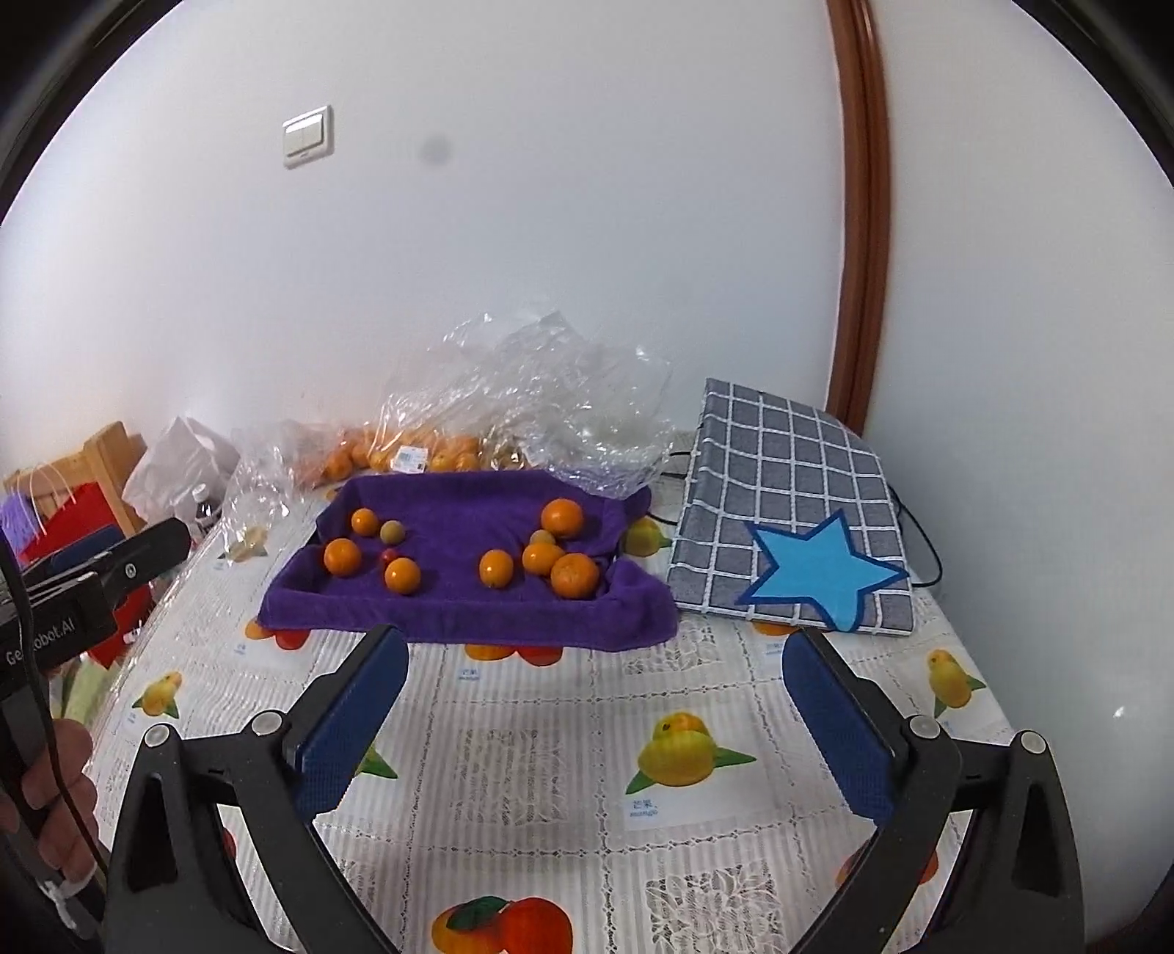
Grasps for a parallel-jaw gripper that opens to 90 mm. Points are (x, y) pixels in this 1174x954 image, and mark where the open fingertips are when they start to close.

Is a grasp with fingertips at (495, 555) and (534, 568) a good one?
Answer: No

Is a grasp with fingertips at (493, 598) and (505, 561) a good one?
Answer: Yes

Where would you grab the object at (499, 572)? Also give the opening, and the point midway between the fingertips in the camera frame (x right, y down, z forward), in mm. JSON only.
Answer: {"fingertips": [[479, 601], [516, 558]], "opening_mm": 63, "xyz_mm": [-89, 73, 410]}

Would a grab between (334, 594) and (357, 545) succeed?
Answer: Yes

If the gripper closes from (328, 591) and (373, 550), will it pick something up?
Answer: Yes

